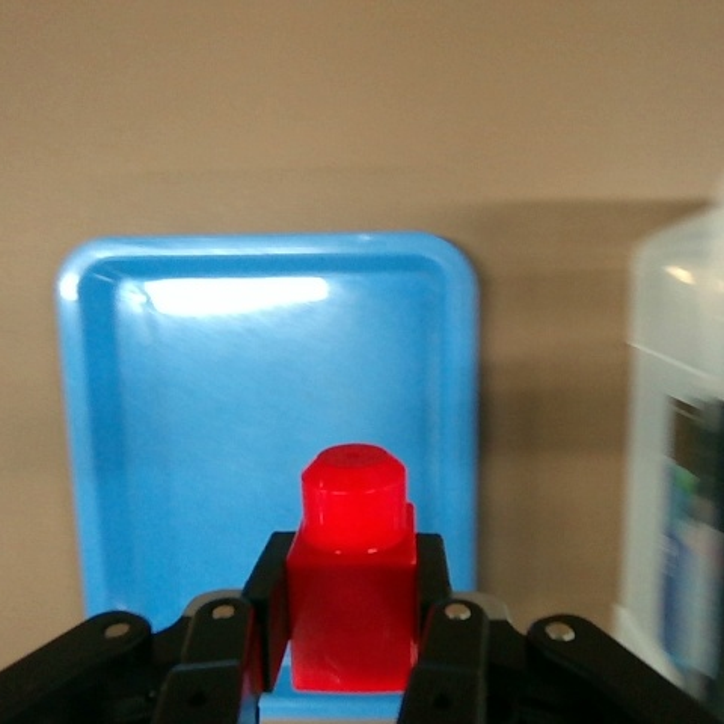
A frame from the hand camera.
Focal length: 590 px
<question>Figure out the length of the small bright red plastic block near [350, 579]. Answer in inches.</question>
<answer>2.4 in</answer>
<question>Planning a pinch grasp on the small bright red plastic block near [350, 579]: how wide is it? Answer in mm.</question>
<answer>31 mm</answer>
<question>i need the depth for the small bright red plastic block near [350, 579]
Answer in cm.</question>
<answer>13.8 cm</answer>
